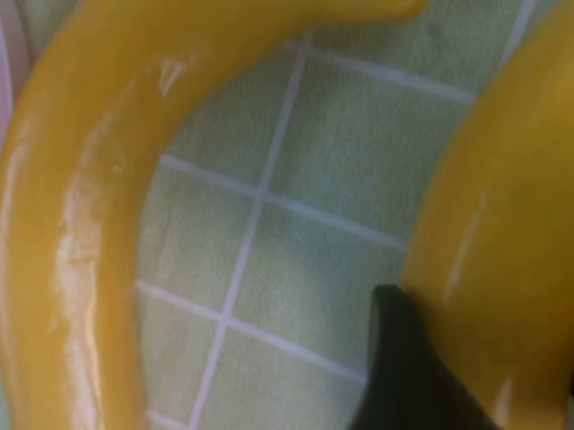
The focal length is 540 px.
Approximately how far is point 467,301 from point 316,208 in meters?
0.054

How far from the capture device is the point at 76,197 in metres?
0.125

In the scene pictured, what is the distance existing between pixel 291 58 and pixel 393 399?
0.317 ft

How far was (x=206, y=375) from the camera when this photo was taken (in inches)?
6.44

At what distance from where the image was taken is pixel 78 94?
0.384 feet

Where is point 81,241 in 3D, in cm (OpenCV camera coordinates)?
(-4.8, 0.3, 12.9)

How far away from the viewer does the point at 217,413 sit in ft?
0.541

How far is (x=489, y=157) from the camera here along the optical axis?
0.337ft

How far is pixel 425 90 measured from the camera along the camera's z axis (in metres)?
0.135

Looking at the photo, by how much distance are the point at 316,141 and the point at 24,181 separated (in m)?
0.071

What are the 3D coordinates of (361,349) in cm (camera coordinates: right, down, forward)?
(2.1, 3.4, 15.0)

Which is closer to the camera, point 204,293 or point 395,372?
point 395,372

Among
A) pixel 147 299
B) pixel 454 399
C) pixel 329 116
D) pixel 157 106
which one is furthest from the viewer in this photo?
pixel 147 299

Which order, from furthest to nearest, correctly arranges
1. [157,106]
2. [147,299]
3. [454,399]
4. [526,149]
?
[147,299] → [157,106] → [526,149] → [454,399]

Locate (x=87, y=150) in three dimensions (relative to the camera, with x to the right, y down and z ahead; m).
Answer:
(-0.044, -0.017, 0.121)

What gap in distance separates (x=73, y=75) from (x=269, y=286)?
0.242 ft

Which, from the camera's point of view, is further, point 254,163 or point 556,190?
point 254,163

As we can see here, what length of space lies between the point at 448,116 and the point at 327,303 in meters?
0.058

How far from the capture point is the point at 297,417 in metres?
0.158

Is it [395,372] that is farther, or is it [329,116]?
[329,116]

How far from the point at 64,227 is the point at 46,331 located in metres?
0.026

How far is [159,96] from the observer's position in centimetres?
12.0

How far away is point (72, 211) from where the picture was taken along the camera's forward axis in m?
0.126
